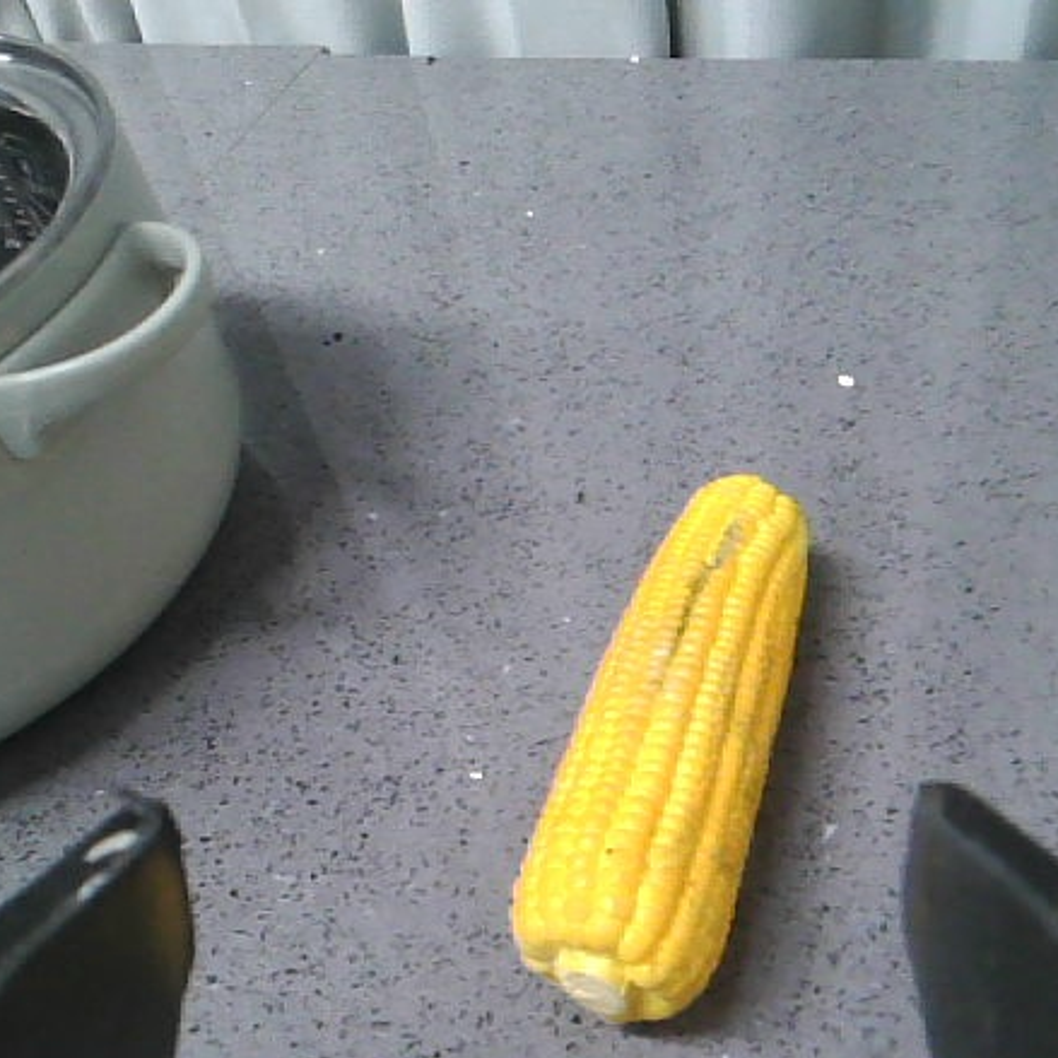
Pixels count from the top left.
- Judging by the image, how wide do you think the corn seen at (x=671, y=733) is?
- 1.9 inches
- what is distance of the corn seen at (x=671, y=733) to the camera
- 10.8 inches
